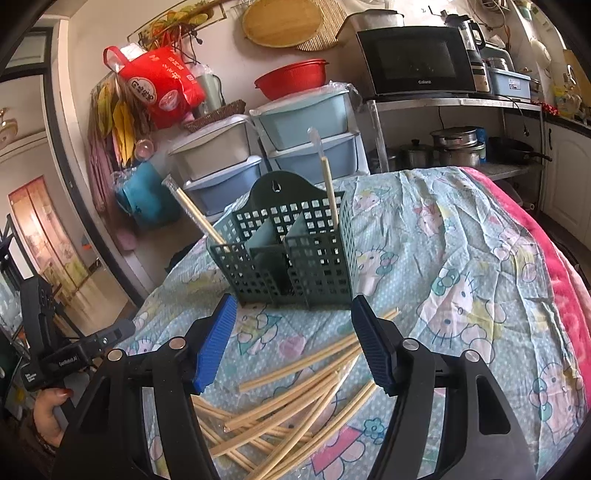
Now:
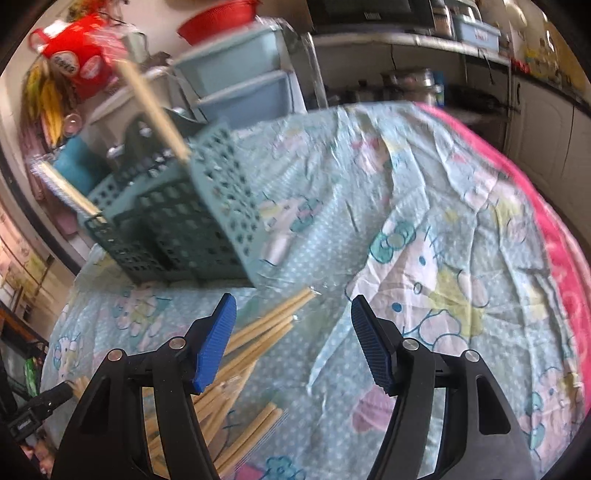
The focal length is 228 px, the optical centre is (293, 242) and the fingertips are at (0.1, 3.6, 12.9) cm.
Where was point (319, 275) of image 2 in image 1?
[399, 303]
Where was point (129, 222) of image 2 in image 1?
[262, 255]
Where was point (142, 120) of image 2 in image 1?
[276, 179]
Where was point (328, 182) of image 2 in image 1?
[400, 240]
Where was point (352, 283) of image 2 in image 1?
[420, 307]
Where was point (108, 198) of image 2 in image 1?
[229, 232]
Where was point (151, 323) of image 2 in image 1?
[263, 333]
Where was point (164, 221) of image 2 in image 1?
[300, 258]
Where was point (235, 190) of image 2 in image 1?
[350, 242]
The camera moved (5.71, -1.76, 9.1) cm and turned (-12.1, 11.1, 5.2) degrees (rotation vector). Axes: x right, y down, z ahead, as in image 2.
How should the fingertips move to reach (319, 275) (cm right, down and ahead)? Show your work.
Match in image 1: (399, 303)
Lens distortion: too large to triangulate
Estimated depth: about 17.6 cm
Right of the camera = (x - centre x) * depth / focal length = (319 - 293) * 17.6 / 228 = 2.0 cm
Down from the camera = (y - centre y) * depth / focal length = (275 - 242) * 17.6 / 228 = 2.5 cm
Offset = (right, down, depth) - fingertips = (2.0, 2.5, 17.6) - (0.1, 3.6, 12.9) = (1.9, -1.1, 4.7) cm
Between the fingers? no
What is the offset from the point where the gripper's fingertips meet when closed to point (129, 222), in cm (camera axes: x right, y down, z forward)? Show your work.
Match in image 1: (262, 255)
Lens distortion: too large to triangulate
Estimated depth: about 15.2 cm
Right of the camera: about -13.6 cm
Down from the camera: about -1.7 cm
Offset = (right, down, depth) - fingertips = (-13.6, -1.7, 15.2) - (0.1, 3.6, 12.9) = (-13.7, -5.3, 2.3) cm
Between the fingers? no
